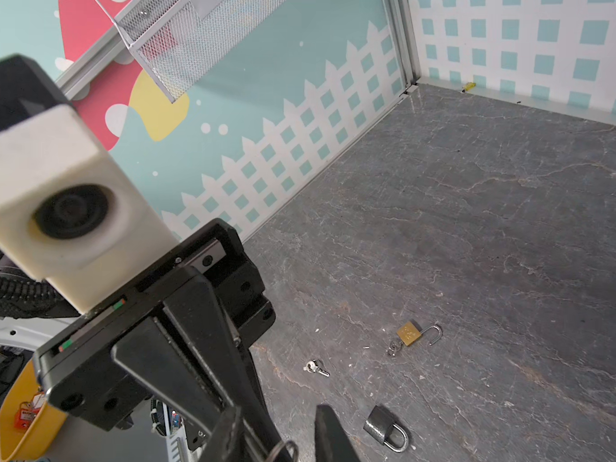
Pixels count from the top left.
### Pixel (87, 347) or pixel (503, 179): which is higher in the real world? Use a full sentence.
Of pixel (87, 347) and pixel (503, 179), pixel (87, 347) is higher.

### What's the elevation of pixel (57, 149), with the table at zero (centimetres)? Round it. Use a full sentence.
Measured up from the table, pixel (57, 149) is at 42 cm.

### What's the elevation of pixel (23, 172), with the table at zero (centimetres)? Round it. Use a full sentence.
Measured up from the table, pixel (23, 172) is at 42 cm.

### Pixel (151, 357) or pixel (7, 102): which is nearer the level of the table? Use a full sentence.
The one that's lower is pixel (151, 357).

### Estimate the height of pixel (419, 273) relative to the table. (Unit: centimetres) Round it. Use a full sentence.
Pixel (419, 273) is 0 cm above the table.

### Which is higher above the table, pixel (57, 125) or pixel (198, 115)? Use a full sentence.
The one that's higher is pixel (57, 125).

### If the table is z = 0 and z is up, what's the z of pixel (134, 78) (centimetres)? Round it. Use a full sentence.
Relative to the table, the height of pixel (134, 78) is 35 cm.

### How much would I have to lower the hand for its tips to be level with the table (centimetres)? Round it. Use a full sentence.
The fingertips are 34 cm off the table.

